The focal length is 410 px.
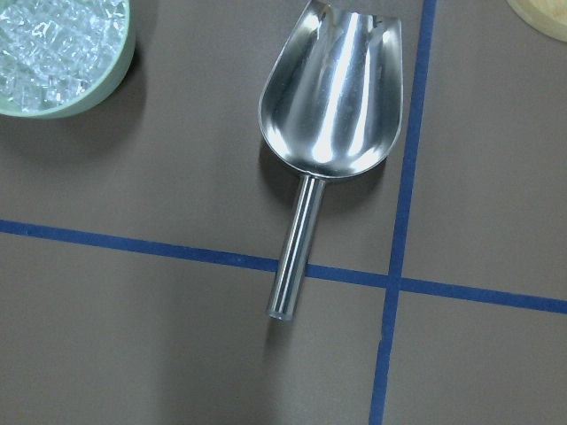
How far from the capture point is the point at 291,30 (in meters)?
0.323

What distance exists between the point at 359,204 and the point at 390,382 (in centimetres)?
13.4

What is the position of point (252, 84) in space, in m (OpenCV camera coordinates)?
(-0.025, -0.099, 0.322)

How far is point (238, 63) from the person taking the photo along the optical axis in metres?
0.323

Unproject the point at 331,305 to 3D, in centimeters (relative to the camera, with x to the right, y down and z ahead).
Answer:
(3.6, 7.2, 31.0)

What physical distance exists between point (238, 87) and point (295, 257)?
0.147 m

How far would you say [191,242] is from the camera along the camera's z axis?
1.039 ft

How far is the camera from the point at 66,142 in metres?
0.324

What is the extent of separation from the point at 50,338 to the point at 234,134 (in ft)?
0.699

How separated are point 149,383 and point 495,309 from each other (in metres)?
0.267

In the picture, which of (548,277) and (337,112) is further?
(548,277)

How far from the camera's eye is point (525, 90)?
31.3cm

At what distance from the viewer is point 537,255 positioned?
1.005ft

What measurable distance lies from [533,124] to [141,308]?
0.332 metres

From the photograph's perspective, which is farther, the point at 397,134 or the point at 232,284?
the point at 232,284

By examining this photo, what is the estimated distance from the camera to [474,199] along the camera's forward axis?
31.0 cm

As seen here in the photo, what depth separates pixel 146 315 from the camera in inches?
12.39

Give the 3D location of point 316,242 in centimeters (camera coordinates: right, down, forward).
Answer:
(2.5, 2.4, 31.3)

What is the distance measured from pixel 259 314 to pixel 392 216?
0.415 ft

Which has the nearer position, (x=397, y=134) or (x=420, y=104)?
(x=397, y=134)

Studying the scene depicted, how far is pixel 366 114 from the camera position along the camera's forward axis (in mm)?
278
